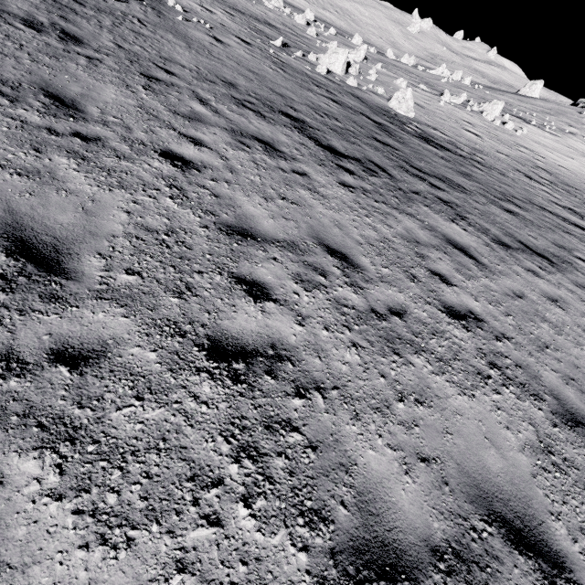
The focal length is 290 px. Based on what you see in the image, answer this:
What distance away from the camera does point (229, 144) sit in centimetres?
656

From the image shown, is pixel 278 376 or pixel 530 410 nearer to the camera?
pixel 278 376

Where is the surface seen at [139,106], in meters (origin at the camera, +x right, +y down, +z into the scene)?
(-3.28, -3.98, 6.26)

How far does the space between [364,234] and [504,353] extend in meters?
3.23

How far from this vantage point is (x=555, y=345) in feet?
18.8

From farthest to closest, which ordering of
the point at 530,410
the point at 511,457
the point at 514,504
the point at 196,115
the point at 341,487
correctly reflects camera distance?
the point at 196,115 > the point at 530,410 > the point at 511,457 > the point at 514,504 > the point at 341,487

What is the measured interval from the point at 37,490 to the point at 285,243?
12.8 feet

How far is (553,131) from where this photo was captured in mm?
31406

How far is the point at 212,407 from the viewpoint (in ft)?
8.84

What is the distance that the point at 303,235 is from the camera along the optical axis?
16.9 ft

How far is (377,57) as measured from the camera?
34625 millimetres

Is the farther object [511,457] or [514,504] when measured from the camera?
[511,457]

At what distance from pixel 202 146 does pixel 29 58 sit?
12.9ft

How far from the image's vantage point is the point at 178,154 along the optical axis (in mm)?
5492

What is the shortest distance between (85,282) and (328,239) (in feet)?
12.4

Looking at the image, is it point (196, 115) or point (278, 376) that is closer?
point (278, 376)

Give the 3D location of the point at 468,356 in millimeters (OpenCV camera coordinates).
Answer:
(2735, 988, 4547)

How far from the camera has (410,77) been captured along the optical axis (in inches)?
1208

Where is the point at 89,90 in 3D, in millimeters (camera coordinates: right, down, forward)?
(-4126, -4089, 5934)

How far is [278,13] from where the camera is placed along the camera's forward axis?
103ft

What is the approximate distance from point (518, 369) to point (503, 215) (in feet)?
27.8

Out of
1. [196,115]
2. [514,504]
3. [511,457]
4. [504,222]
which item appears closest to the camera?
[514,504]

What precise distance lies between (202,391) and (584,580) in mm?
4141
